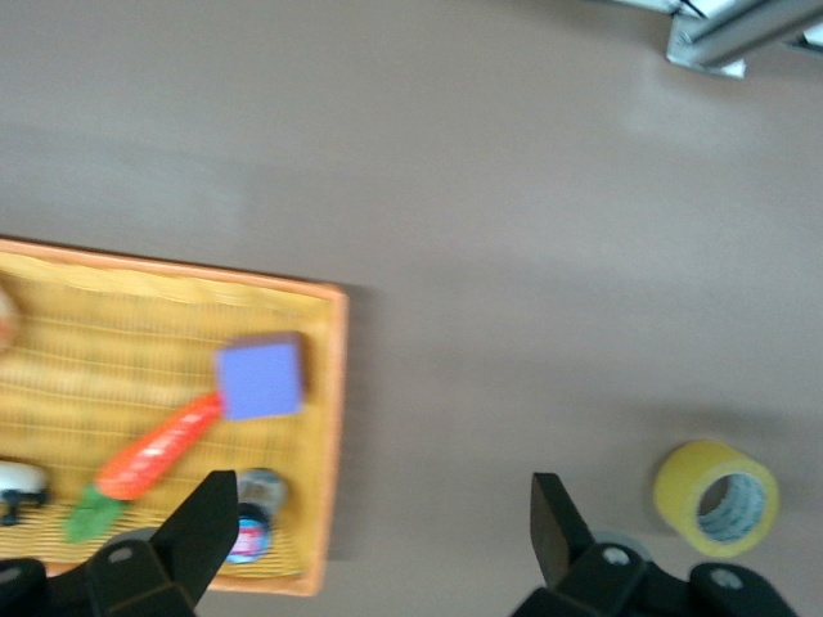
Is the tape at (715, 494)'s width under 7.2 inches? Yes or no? yes
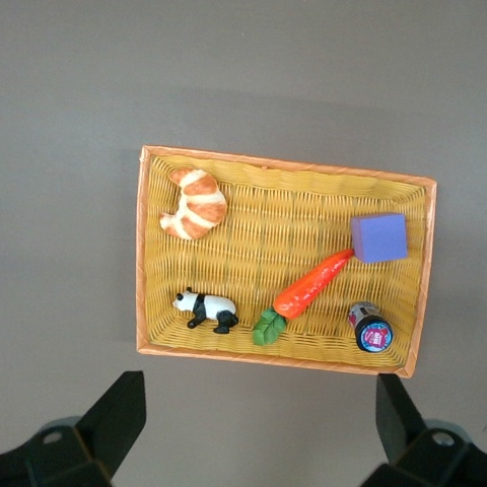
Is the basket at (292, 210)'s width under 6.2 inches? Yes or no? no
